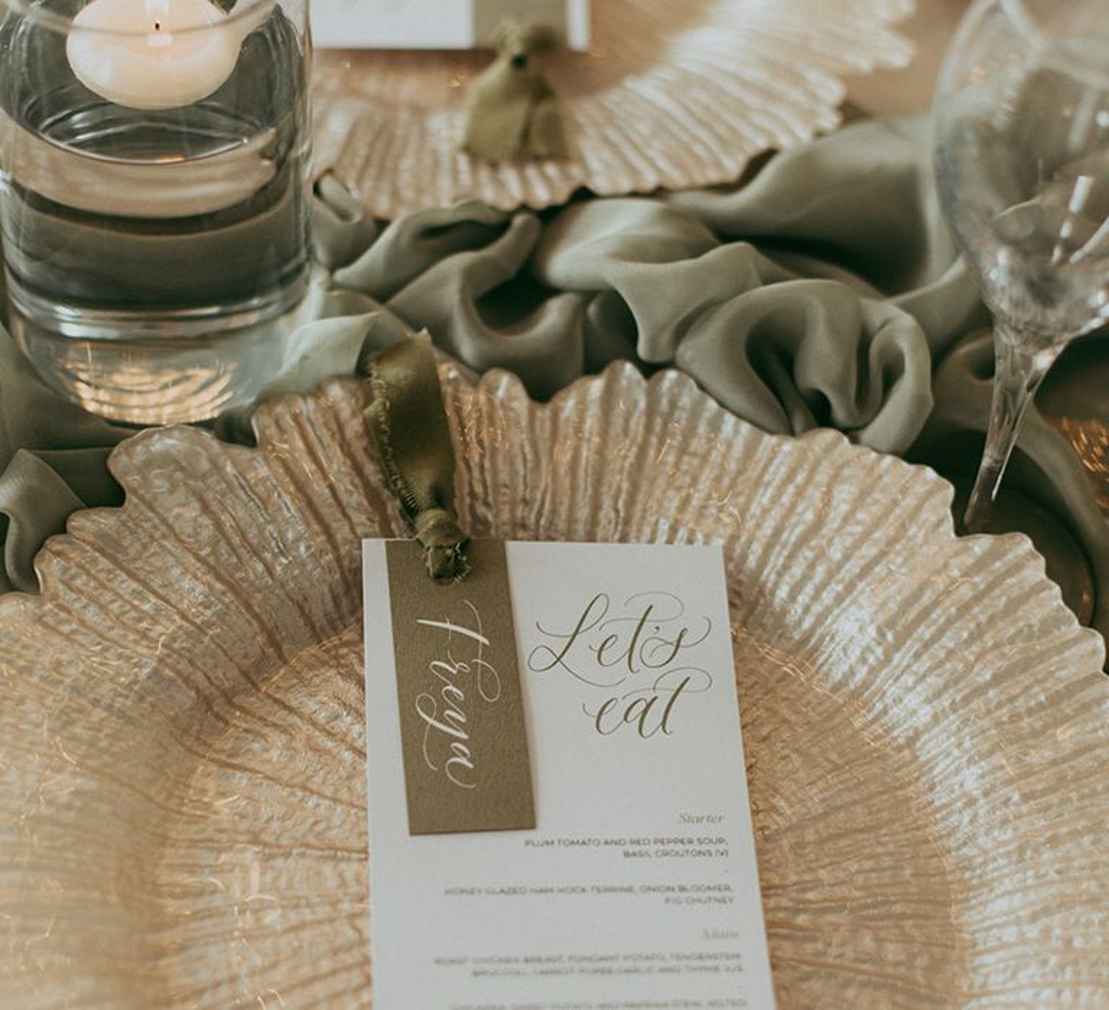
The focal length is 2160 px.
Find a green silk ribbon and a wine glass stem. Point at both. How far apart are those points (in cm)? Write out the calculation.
Green silk ribbon: pixel (419, 449), depth ≈ 65.3 cm
Wine glass stem: pixel (1005, 416), depth ≈ 66.3 cm
Offset in the image plane ≈ 18.0 cm
Depth offset = 66.3 - 65.3 = 1.0 cm
Straight-line distance = √(offset in the image plane² + depth offset²) = √(18.0² + 1.0²) = 18.0 cm
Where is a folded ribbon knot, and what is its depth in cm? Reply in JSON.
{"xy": [516, 101], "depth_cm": 77.0}
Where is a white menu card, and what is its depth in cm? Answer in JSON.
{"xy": [594, 792], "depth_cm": 59.9}
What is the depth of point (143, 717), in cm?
60.2
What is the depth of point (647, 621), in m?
0.635
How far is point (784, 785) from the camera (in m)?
0.612
